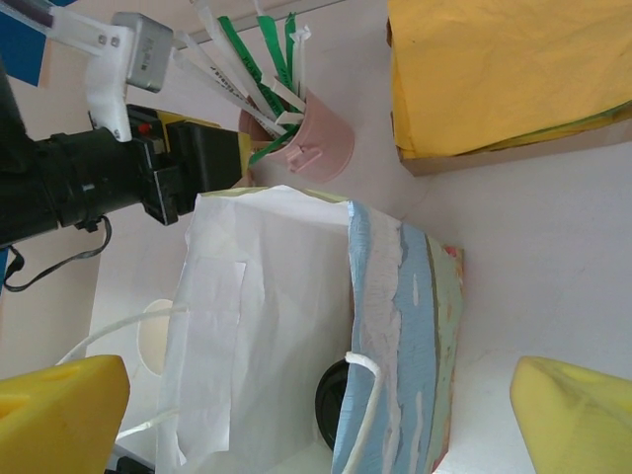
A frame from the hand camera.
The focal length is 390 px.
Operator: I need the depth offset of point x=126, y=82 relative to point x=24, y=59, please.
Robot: -43.4 cm
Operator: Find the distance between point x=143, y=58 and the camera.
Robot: 24.4 cm
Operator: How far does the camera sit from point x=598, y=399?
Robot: 6.9 cm
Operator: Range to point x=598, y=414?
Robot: 6.6 cm
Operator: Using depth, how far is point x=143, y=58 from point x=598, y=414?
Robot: 27.7 cm
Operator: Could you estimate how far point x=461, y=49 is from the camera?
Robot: 38.8 cm
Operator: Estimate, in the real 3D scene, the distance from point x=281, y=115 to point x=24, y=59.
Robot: 57.8 cm
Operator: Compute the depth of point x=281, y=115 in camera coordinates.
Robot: 40.7 cm
